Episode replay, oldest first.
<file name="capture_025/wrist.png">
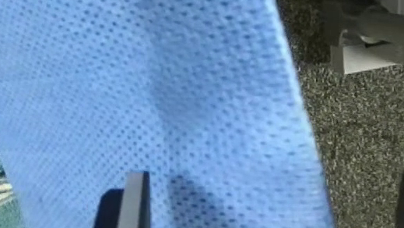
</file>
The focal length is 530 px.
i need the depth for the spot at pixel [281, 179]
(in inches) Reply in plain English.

The spot at pixel [281, 179] has a depth from the camera of 5.9 inches.

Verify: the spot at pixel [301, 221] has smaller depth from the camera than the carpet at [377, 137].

Yes

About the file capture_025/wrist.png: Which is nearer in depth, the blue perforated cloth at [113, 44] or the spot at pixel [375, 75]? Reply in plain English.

Of the blue perforated cloth at [113, 44] and the spot at pixel [375, 75], the camera is closer to the blue perforated cloth at [113, 44].

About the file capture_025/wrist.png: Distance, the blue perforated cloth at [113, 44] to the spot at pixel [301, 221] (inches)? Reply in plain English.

Straight-line distance, the blue perforated cloth at [113, 44] to the spot at pixel [301, 221]: 3.1 inches.

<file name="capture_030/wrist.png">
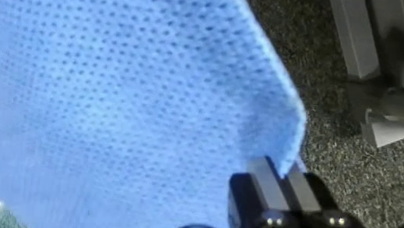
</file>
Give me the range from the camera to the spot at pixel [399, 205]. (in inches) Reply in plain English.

The camera depth at the spot at pixel [399, 205] is 43.2 inches.

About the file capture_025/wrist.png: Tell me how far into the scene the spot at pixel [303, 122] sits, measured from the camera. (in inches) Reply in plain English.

In camera coordinates, the spot at pixel [303, 122] has a depth of 5.4 inches.

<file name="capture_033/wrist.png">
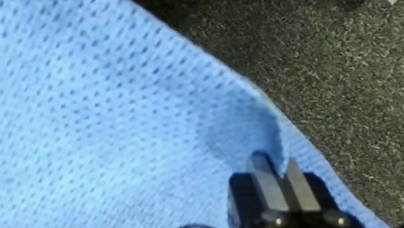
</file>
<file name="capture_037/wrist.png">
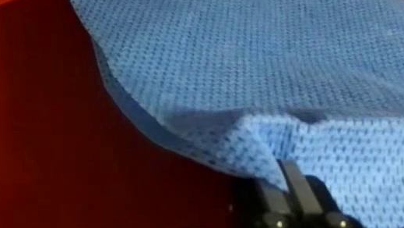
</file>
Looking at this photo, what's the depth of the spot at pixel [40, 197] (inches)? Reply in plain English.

From the lens, the spot at pixel [40, 197] is about 9.1 inches away.

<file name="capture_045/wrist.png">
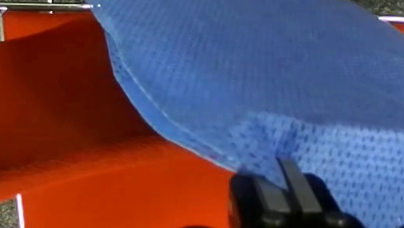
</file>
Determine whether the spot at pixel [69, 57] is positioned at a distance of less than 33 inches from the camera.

Yes

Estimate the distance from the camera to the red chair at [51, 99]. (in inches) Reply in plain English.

The distance between the lens and the red chair at [51, 99] is 12.4 inches.

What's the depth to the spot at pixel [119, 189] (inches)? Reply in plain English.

The z-distance from the camera to the spot at pixel [119, 189] is 24.9 inches.

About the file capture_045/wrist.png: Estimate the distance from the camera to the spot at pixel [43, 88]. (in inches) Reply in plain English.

The distance from the camera to the spot at pixel [43, 88] is 13.2 inches.

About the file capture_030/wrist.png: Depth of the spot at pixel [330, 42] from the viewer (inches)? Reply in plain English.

Looking through the camera, the spot at pixel [330, 42] is about 40.1 inches away.

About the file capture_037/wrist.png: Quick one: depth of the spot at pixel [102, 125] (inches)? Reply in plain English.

The camera depth at the spot at pixel [102, 125] is 9.8 inches.

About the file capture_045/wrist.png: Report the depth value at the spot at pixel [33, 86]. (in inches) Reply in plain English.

The camera depth at the spot at pixel [33, 86] is 13.7 inches.

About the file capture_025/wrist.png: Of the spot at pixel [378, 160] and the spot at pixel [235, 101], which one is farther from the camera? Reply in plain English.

Looking at the spot at pixel [235, 101] and the spot at pixel [378, 160], the one further back is the spot at pixel [378, 160].

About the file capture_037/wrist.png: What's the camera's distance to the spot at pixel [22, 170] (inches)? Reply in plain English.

The camera sees the spot at pixel [22, 170] at a depth of 9.4 inches.

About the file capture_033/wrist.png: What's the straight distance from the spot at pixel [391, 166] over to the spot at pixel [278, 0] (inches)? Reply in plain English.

The spot at pixel [391, 166] and the spot at pixel [278, 0] are 16.8 inches apart.

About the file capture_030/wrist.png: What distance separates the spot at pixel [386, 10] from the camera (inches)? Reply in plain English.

The spot at pixel [386, 10] appears at a camera distance of 37.8 inches.

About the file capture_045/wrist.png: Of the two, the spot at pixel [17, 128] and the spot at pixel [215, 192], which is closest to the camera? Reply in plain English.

Of the spot at pixel [17, 128] and the spot at pixel [215, 192], the lower depth value goes to the spot at pixel [17, 128].

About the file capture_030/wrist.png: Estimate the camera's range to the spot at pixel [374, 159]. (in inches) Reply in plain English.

Relative to the camera, the spot at pixel [374, 159] sits at a depth of 42.2 inches.

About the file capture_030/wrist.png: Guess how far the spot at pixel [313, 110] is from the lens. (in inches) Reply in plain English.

Along the camera's viewing axis, the spot at pixel [313, 110] is 40.7 inches out.

